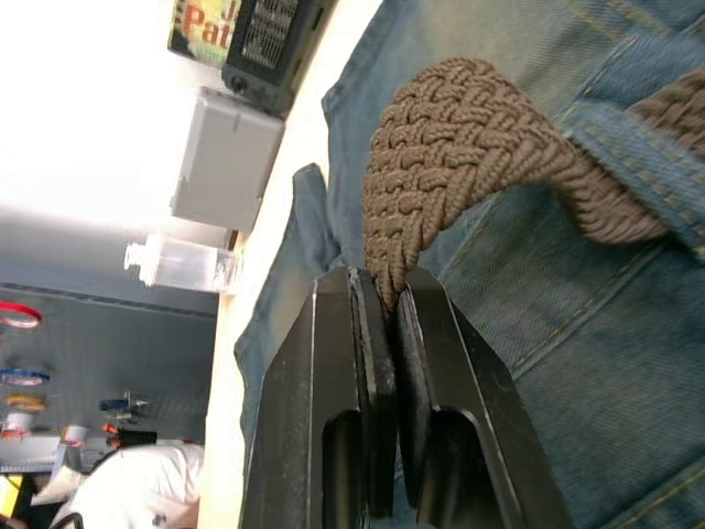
Is the spot at x=274, y=66 less than 400 mm out from the lens? Nope
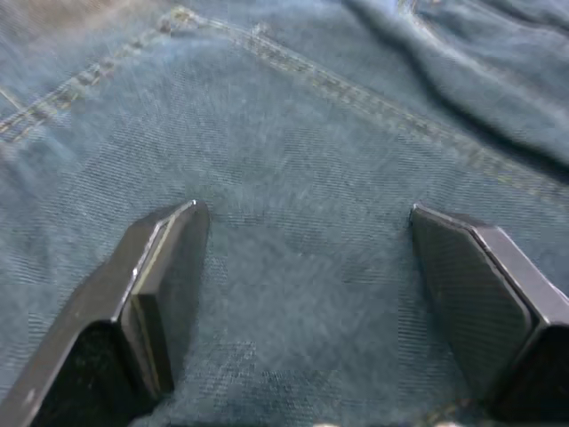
Is the spot at x=276, y=411 less than 40 mm out from the lens? Nope
